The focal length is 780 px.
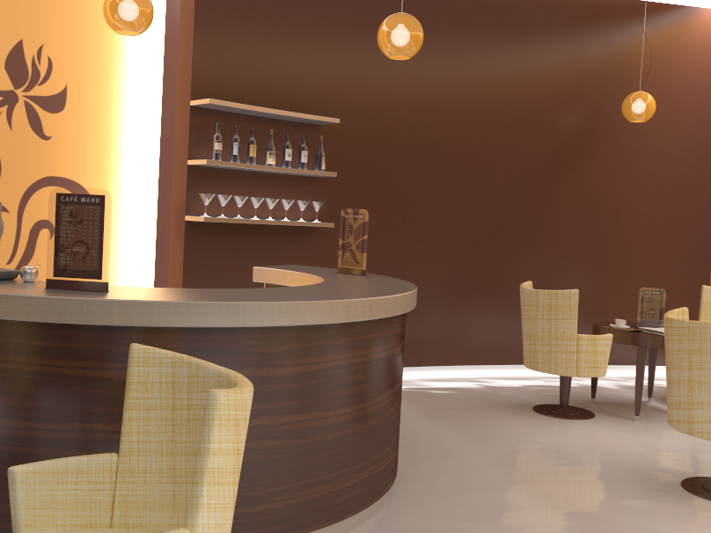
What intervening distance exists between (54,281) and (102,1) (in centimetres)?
366

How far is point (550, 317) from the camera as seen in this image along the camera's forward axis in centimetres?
597

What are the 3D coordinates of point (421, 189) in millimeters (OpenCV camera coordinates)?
(614, -714, 7248)

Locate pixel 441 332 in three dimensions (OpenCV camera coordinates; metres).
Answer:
(0.81, 0.62, 7.46)

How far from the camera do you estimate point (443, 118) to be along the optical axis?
23.9 ft

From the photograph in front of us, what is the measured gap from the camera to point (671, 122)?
8.07 metres

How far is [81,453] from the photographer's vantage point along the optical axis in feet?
9.73

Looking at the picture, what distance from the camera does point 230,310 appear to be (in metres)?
3.02

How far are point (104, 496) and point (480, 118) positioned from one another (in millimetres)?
5832

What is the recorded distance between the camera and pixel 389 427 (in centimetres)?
390

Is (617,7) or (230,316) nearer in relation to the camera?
(230,316)

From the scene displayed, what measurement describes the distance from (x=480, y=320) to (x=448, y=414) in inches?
70.7

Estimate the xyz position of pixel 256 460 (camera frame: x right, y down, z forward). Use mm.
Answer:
(-404, 790, 3182)

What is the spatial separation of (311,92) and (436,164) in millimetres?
1440

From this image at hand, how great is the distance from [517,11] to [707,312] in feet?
10.9

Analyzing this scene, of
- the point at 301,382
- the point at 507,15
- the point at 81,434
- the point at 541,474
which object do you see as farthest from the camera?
the point at 507,15

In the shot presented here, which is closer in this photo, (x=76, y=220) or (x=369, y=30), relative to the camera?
(x=76, y=220)

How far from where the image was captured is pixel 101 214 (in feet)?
10.2

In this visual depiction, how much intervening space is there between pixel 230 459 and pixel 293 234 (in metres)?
4.69

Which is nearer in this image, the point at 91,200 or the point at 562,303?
the point at 91,200

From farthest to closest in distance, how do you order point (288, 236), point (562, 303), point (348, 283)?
point (288, 236)
point (562, 303)
point (348, 283)

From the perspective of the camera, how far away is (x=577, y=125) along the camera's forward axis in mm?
7809

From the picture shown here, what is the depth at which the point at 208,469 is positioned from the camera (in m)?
1.87
